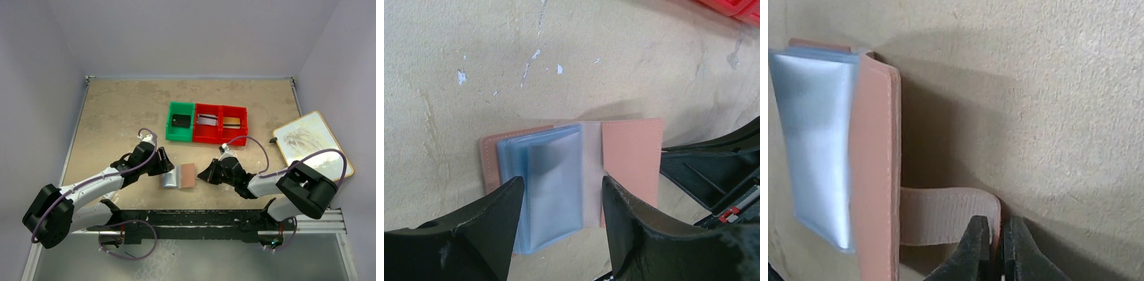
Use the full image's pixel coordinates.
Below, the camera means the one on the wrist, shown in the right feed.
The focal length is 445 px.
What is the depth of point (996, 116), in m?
0.15
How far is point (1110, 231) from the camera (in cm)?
12.6
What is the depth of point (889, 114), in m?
0.14
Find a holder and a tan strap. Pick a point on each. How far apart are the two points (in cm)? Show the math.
Holder: at (876, 161), depth ≈ 16.0 cm
Tan strap: at (944, 217), depth ≈ 16.4 cm
Gap in the image plane ≈ 3.1 cm
Depth gap = 16.4 − 16.0 = 0.4 cm
Straight-line distance = √(gap in the image plane² + depth gap²) = √(3.1² + 0.4²) = 3.1 cm
